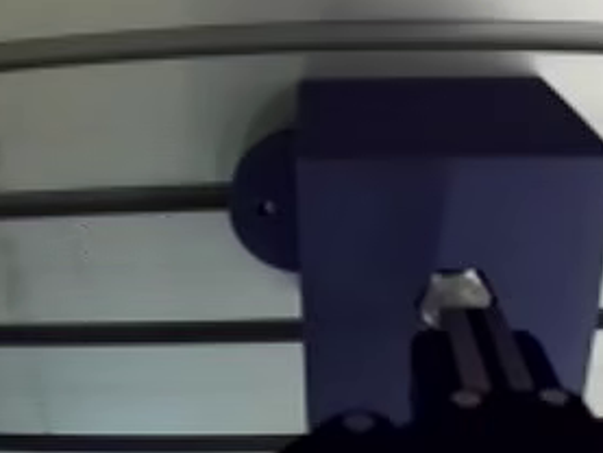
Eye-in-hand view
Query: Checking: how far is the blue block at 421,181 from my camera right now? Round it.
Result: Depth: 19 centimeters.
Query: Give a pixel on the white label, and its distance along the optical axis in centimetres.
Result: I can't spot any white label.
Query: Distance of point 556,147 relative to point 519,66? Round it.
Result: Just about 6 centimeters.
Query: How far from point 331,175 is point 480,170? Round it.
Result: I'd say 3 centimeters.
